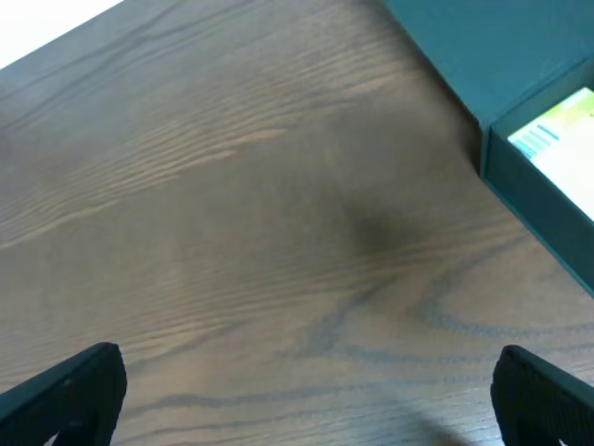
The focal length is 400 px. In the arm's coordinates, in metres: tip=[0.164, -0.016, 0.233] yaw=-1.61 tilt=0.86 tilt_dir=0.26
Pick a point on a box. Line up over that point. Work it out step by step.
Box: at (517, 51)
Where the gripper would land: (407, 371)
Gap right in the picture ≈ 0.101 m
Gap up in the picture ≈ 0.211 m
Picture right, in the arm's axes = (cos(yaw), sin(yaw)) = (cos(-1.61), sin(-1.61)) = (-0.039, -0.999)
Picture up, in the arm's axes = (-sin(yaw), cos(yaw)) = (0.999, -0.039)
Move = gap right × picture right + gap up × picture up = 0.101 × (-0.039, -0.999) + 0.211 × (0.999, -0.039) = (0.207, -0.109) m
New position = tip + move = (0.164, -0.016) + (0.207, -0.109) = (0.371, -0.125) m
Distance to move = √(0.207² + (-0.109)²) = 0.234 m
Lined up to begin with (within 0.02 m)? 0.234 ≥ 0.02, so no
